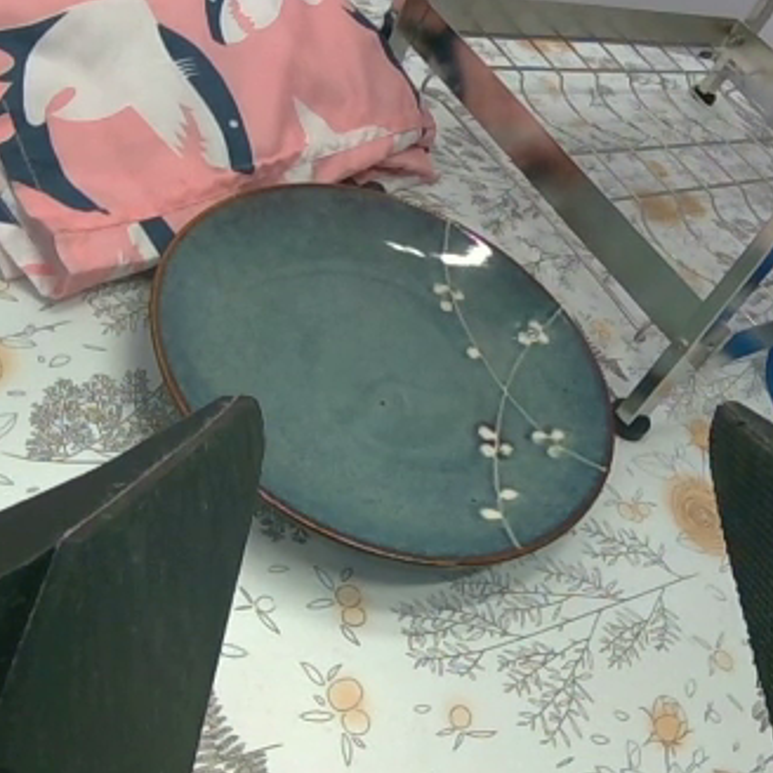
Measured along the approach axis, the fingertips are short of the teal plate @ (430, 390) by 159 millimeters.
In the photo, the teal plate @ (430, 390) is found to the left of the gripper.
